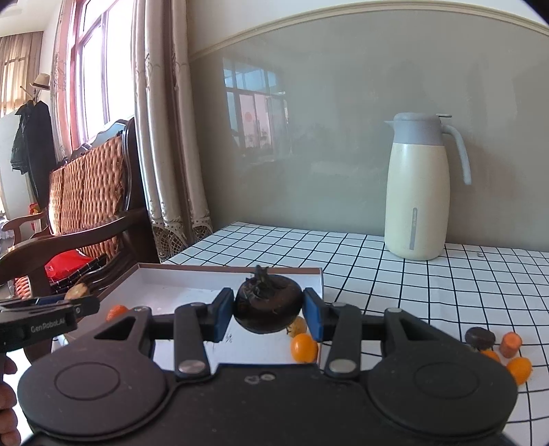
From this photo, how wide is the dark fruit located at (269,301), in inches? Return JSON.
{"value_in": 1.3}
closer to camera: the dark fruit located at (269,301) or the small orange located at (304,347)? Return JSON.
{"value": "dark fruit"}
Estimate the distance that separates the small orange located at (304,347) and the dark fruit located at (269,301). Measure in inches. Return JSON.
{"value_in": 6.0}
